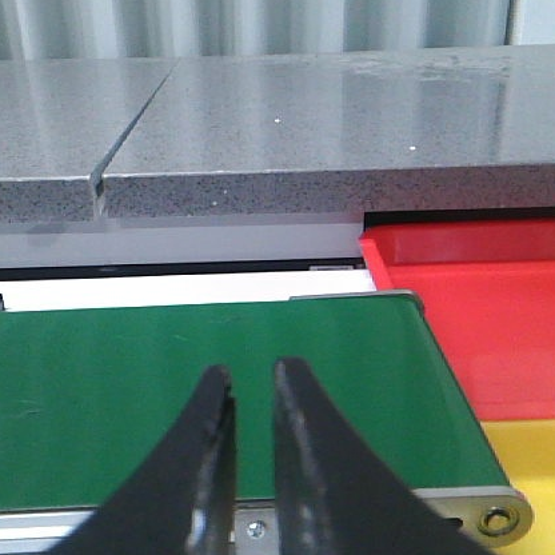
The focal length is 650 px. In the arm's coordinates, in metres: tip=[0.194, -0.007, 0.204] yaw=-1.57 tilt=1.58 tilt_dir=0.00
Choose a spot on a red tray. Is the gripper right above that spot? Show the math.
Red tray: at (554, 314)
Where the gripper would land: (261, 411)
Gap right in the picture ≈ 0.198 m
Gap up in the picture ≈ 0.326 m
Picture right, in the arm's axes = (cos(yaw), sin(yaw)) = (cos(-1.57), sin(-1.57)) = (0.001, -1.000)
Picture up, in the arm's axes = (-sin(yaw), cos(yaw)) = (1.000, 0.001)
Move = gap right × picture right + gap up × picture up = 0.198 × (0.001, -1.000) + 0.326 × (1.000, 0.001) = (0.326, -0.198) m
New position = tip + move = (0.194, -0.007) + (0.326, -0.198) = (0.520, -0.205) m
Distance to move = √(0.326² + (-0.198)²) = 0.381 m
Lined up (within 0.02 m)? 0.381 ≥ 0.02, so no
